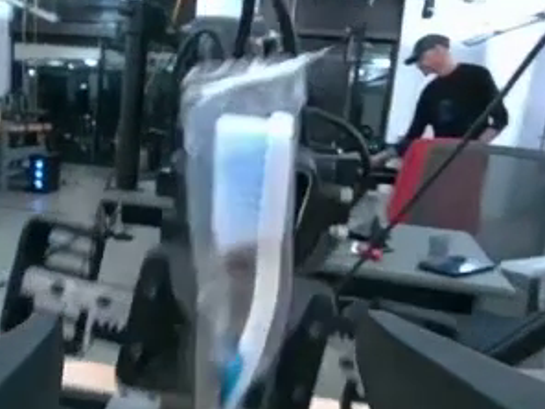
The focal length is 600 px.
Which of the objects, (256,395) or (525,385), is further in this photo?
(256,395)

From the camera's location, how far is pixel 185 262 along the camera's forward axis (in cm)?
22.7

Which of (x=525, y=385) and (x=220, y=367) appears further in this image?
(x=220, y=367)

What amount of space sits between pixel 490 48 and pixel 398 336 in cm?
598.1

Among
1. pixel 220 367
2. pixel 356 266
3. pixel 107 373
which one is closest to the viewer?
pixel 220 367

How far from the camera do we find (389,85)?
5364mm

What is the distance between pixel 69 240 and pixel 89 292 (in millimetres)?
27

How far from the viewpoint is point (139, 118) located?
1.193 meters

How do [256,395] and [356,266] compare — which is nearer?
[256,395]

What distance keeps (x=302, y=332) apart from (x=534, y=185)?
2.285m

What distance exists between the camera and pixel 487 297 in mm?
1096

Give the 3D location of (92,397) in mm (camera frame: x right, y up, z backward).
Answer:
(-185, -200, -590)

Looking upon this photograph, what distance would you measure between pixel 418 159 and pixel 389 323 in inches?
104.90

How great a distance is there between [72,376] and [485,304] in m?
0.735

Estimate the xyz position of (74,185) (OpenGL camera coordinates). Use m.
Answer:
(-1.901, 0.189, -5.521)

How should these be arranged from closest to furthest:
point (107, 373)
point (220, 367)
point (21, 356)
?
1. point (21, 356)
2. point (220, 367)
3. point (107, 373)

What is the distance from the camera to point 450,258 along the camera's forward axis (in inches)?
49.47

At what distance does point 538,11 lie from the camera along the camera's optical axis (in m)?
5.569

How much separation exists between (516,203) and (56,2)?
4475mm

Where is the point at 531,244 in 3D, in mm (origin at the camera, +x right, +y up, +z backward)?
(885, -143, -2301)

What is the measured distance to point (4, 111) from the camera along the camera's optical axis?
5160 millimetres

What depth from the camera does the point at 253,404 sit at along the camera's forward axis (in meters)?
0.170

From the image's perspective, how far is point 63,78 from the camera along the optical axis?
530.7 centimetres
